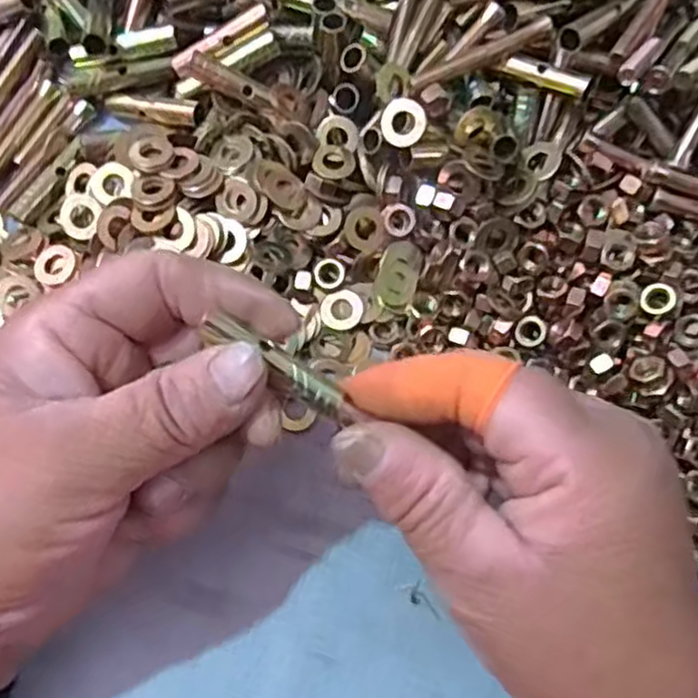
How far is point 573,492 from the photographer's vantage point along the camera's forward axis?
0.561 feet

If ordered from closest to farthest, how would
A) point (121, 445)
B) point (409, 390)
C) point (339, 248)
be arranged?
point (121, 445), point (409, 390), point (339, 248)

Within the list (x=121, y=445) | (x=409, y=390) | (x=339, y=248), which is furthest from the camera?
(x=339, y=248)

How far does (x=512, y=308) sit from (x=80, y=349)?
0.546 feet

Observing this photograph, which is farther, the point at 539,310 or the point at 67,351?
the point at 539,310

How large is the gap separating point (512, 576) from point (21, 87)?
0.872 ft

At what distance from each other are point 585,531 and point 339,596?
0.367 feet

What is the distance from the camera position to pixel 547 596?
6.80 inches

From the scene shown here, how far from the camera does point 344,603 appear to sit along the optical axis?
25.4cm

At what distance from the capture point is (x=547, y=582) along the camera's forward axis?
173 mm

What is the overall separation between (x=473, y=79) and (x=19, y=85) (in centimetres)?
18.2

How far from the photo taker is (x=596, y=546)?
0.556ft

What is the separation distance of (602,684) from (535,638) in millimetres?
18

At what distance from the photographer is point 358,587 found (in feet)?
0.836

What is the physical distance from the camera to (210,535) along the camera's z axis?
258 millimetres

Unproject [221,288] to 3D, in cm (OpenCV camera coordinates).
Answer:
(-3.4, -1.6, 19.4)

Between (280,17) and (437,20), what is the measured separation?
6.2 cm

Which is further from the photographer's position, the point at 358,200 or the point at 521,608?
the point at 358,200

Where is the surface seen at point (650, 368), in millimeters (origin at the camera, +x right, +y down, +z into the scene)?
(109, 7, 270)

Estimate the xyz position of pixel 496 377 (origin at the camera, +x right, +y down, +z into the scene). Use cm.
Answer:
(3.7, 0.7, 18.6)

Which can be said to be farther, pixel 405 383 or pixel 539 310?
pixel 539 310

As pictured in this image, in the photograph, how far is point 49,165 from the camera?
0.940ft

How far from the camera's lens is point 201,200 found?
0.896 ft
